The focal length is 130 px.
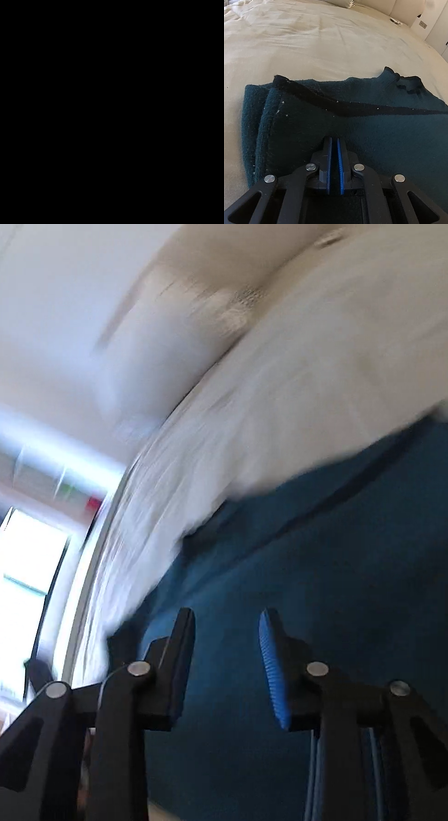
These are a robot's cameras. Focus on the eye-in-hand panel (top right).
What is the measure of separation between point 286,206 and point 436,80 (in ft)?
1.938

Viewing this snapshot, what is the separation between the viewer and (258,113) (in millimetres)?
94

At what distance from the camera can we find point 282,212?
40 mm

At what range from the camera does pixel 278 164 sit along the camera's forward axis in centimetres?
8.1

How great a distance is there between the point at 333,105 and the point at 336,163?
0.188 ft

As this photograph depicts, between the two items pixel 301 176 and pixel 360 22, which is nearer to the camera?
pixel 301 176

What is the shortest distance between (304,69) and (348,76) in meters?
0.069

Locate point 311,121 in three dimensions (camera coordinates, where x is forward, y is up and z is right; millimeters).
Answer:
(111, -8, -20)

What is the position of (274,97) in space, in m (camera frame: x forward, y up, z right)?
(0.094, 0.011, -0.047)

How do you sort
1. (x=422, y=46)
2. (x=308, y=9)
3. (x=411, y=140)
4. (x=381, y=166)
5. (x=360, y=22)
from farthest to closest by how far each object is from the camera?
(x=422, y=46)
(x=360, y=22)
(x=308, y=9)
(x=411, y=140)
(x=381, y=166)

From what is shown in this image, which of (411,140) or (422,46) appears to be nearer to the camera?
(411,140)

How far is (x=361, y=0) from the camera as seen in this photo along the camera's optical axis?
1.077m

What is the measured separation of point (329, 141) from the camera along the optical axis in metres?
0.108

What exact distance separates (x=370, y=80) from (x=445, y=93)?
1.349 feet

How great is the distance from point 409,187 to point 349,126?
0.087 m

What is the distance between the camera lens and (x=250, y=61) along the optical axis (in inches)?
6.04

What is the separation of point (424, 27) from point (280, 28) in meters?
2.478

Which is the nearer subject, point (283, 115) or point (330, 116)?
point (283, 115)

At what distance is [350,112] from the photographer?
0.458ft

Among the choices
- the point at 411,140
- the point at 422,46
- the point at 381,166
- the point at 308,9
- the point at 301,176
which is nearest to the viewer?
the point at 301,176

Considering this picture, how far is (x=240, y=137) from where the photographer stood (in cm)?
9.4

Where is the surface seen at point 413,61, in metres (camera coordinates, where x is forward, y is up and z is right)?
(0.410, 0.187, 0.295)

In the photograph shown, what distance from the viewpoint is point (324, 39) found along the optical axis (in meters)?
0.258
